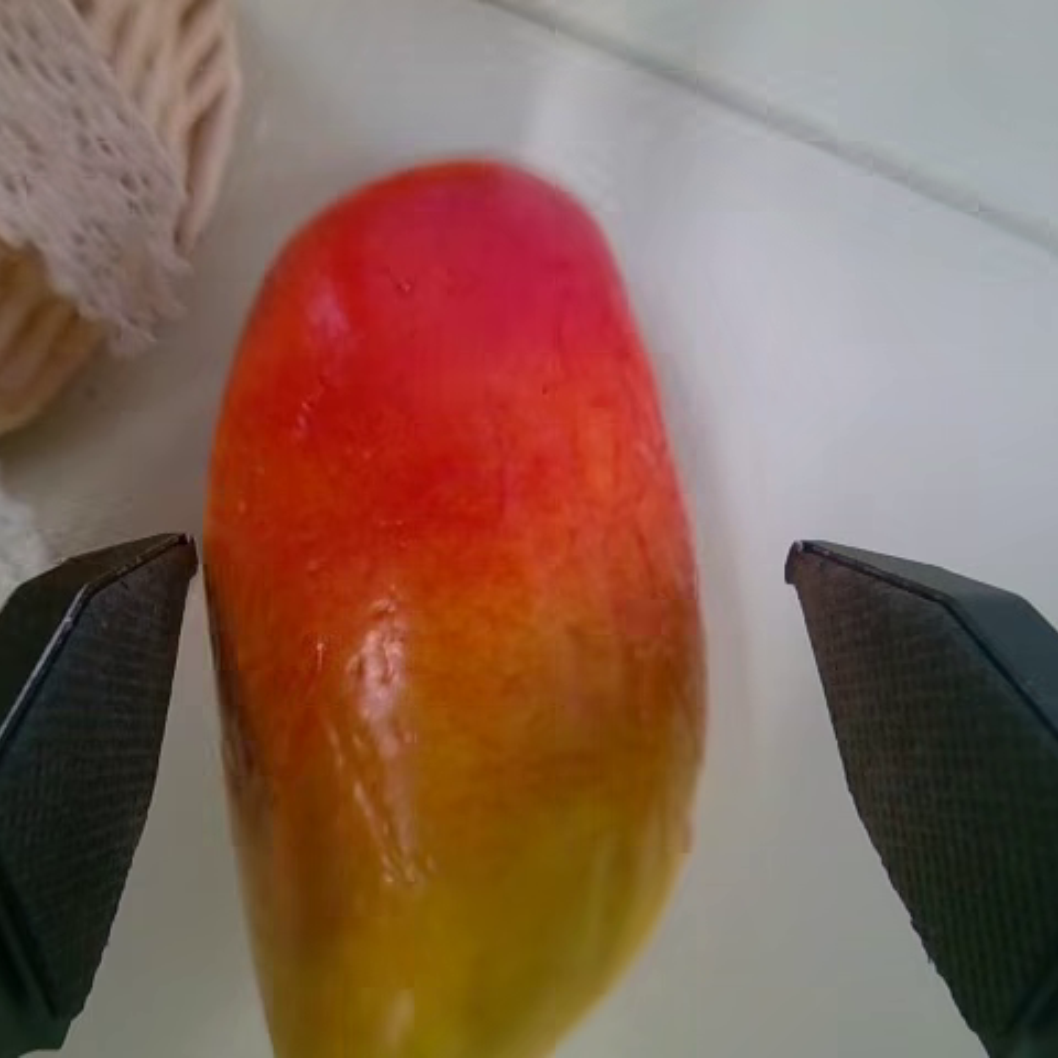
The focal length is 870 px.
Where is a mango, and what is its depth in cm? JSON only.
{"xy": [450, 578], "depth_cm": 7.9}
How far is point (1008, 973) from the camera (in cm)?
6.4
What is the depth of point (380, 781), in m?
0.074
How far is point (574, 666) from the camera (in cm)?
7.9
